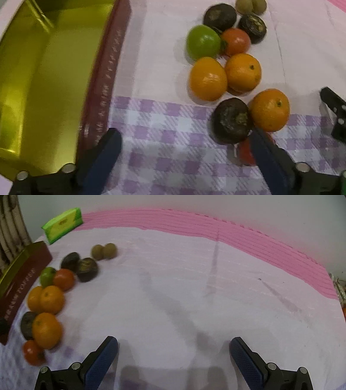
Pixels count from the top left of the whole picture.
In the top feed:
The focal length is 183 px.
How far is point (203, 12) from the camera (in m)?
0.228
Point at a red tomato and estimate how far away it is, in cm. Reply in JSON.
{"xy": [235, 42], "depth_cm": 18.2}
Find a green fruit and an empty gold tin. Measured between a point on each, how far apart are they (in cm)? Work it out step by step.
Green fruit: at (203, 42), depth ≈ 17.3 cm
Empty gold tin: at (39, 71), depth ≈ 18.3 cm
Offset in the image plane ≈ 21.1 cm
Depth offset = 18.3 - 17.3 = 1.0 cm
Total distance = √(offset in the image plane² + depth offset²) = √(21.1² + 1.0²) = 21.1 cm
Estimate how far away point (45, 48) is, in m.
0.196
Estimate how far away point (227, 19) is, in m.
0.191
